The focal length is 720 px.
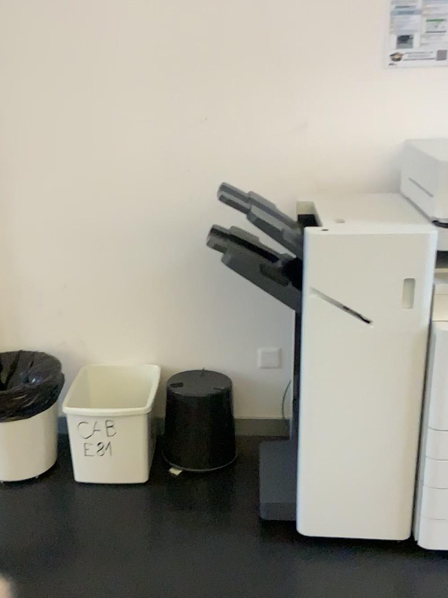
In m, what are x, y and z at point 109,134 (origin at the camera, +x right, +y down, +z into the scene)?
(-0.41, -0.60, 2.59)

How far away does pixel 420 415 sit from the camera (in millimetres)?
2114

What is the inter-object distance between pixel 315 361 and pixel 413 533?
646 mm

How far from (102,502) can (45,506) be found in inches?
7.8

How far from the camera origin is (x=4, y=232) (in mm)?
2712

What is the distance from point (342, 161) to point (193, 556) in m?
1.44

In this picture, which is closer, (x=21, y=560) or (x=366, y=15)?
(x=21, y=560)

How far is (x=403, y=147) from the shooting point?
2351 millimetres

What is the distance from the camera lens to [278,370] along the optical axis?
9.44 feet

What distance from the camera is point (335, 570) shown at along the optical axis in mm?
2153

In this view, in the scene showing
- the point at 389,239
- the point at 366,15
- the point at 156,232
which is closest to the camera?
the point at 389,239

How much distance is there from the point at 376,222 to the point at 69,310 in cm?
132

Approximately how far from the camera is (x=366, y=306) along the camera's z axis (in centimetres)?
201

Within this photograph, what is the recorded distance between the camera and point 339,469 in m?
2.18

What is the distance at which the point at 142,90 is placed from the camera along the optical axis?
2.54 m

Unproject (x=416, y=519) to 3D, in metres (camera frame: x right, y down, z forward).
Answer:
(0.59, 0.67, 2.22)

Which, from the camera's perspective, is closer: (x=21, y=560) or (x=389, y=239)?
(x=389, y=239)

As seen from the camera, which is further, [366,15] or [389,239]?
[366,15]

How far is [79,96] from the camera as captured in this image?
8.35 ft

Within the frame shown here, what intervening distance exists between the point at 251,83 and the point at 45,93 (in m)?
0.73

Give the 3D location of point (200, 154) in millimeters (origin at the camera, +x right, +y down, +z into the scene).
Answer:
(-85, -522, 2607)

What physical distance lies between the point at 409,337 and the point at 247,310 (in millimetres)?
879

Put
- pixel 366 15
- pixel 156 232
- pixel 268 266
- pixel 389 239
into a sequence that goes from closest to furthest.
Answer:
pixel 389 239, pixel 268 266, pixel 366 15, pixel 156 232
